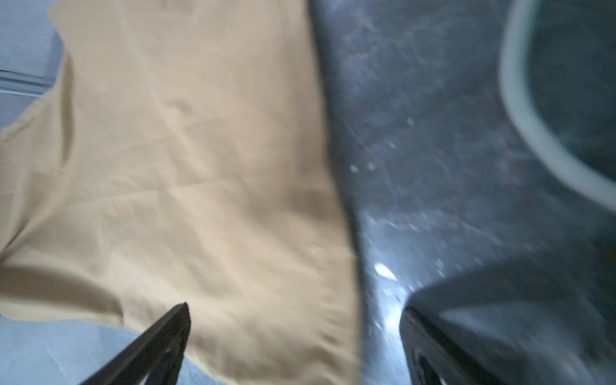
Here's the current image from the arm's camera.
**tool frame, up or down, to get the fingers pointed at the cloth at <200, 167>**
Up.

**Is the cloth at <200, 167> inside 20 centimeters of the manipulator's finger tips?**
Yes.

